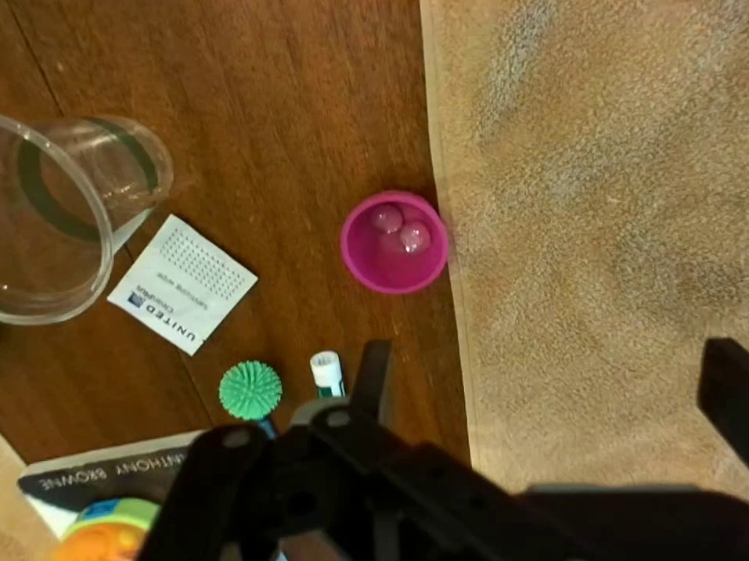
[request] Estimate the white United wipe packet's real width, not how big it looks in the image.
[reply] 2.5 inches
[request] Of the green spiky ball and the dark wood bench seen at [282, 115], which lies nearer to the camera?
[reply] the dark wood bench
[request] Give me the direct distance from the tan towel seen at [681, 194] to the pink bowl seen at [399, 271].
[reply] 6.8 inches
